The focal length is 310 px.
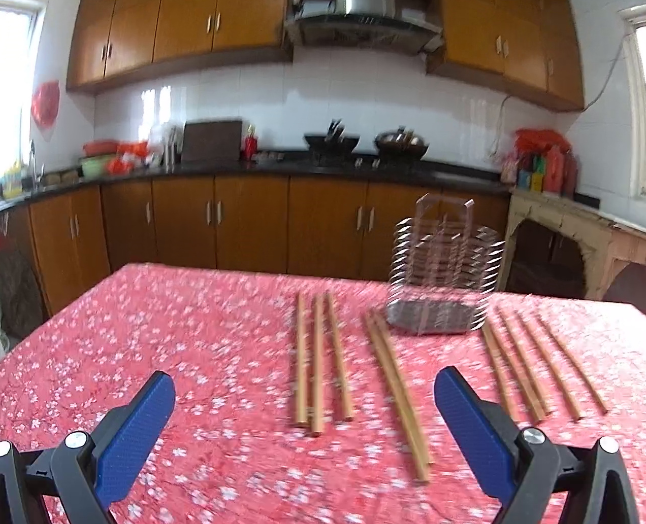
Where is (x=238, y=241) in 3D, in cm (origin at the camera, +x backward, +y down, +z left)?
(-158.2, -10.8, 43.6)

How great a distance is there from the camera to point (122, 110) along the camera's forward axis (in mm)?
1856

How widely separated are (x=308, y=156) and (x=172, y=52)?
1118mm

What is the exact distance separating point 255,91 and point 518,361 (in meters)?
2.088

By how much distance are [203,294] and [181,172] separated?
1261 millimetres

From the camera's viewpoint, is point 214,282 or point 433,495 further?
point 214,282

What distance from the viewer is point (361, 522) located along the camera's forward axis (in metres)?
0.153

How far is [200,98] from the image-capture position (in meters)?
1.852

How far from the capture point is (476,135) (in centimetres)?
187.3

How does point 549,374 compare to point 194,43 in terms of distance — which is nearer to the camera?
point 549,374

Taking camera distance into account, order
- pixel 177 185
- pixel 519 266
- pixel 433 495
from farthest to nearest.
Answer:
1. pixel 177 185
2. pixel 519 266
3. pixel 433 495

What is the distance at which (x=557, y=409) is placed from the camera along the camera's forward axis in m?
0.243

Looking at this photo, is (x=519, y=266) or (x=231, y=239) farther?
(x=231, y=239)

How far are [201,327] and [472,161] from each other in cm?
212.5

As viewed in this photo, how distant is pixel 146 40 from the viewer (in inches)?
53.58

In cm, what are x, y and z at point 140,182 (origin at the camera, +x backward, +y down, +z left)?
(-147.4, -45.5, 99.1)

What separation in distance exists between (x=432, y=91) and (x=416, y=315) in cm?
195.0

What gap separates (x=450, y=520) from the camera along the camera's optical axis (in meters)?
0.149

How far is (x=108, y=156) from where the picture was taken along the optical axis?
1.699 meters

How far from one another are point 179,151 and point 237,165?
656 millimetres

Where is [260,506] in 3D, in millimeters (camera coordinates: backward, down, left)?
(-160, 163, 40)

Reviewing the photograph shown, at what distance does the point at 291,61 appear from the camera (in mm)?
1747

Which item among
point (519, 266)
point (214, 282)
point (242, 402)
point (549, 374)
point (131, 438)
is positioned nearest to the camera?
point (131, 438)
